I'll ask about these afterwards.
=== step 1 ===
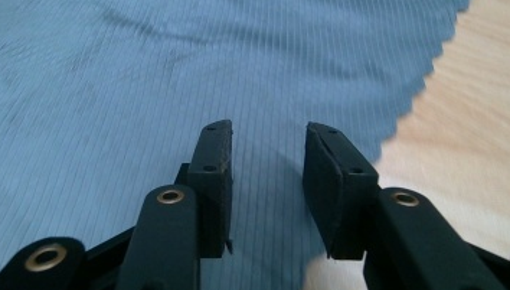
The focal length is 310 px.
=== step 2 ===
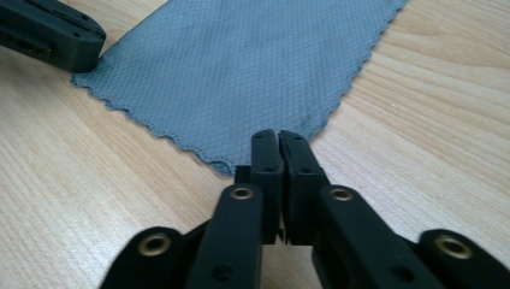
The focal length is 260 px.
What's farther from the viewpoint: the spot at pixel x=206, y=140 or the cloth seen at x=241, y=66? cloth seen at x=241, y=66
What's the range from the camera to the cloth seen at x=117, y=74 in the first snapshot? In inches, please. 5.0
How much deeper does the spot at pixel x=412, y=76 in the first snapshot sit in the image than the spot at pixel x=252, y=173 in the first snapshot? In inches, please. 1.0
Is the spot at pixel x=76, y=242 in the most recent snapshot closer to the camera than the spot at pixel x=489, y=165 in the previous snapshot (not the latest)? Yes.
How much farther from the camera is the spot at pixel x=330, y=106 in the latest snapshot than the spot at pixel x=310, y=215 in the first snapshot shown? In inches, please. 0.8
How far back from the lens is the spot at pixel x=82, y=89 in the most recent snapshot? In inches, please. 5.4
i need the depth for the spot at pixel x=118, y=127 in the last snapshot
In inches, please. 5.0
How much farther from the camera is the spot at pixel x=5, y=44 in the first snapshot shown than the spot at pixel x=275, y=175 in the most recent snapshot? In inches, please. 2.3
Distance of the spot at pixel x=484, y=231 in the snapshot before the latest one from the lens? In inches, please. 4.3
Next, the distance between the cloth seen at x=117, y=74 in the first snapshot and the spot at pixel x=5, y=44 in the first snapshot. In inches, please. 2.2
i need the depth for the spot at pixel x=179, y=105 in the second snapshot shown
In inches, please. 5.2
